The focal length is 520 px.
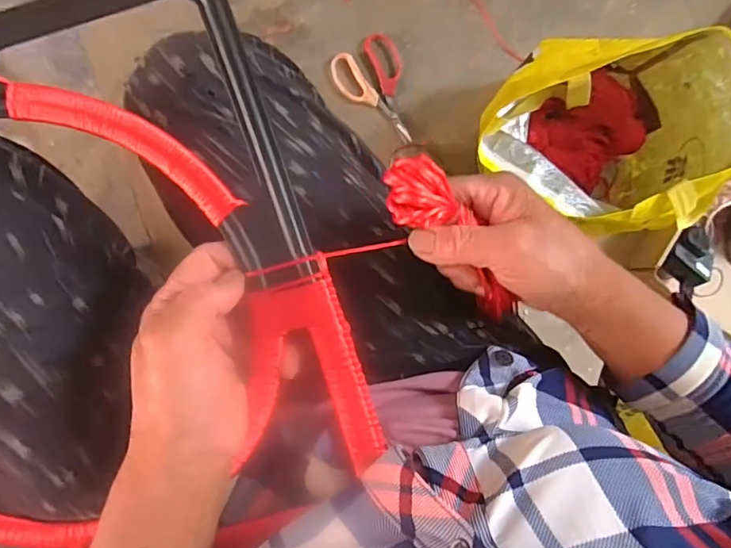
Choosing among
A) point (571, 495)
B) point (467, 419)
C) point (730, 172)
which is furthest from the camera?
point (730, 172)

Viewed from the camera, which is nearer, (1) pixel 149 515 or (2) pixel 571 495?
(2) pixel 571 495

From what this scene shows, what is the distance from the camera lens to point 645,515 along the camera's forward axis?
0.755 feet

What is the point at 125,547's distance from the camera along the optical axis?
26.3cm

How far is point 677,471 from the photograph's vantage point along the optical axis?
0.832 feet

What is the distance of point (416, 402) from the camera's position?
328 mm

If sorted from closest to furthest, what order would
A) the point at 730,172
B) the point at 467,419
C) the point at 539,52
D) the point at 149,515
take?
the point at 149,515, the point at 467,419, the point at 730,172, the point at 539,52

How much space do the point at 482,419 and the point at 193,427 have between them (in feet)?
0.534

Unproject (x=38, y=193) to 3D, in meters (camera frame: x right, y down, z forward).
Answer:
(-0.215, -0.052, 0.357)

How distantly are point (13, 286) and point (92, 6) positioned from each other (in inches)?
6.38

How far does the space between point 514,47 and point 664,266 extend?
0.371m

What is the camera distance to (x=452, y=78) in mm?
748

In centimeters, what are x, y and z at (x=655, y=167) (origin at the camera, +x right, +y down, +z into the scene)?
(39.5, -14.2, 71.5)

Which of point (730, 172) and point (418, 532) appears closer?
point (418, 532)

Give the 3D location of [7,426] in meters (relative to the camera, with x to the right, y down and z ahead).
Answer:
(-0.208, 0.090, 0.304)

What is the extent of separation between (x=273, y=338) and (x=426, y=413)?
10.5 centimetres

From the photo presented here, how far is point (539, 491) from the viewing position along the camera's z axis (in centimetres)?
24.2

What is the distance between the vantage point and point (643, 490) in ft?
0.790

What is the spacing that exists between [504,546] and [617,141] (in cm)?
68.1

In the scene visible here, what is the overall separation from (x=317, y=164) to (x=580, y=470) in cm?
25.5

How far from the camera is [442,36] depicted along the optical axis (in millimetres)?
757

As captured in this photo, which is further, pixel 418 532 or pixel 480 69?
pixel 480 69

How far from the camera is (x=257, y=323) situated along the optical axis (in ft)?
1.016
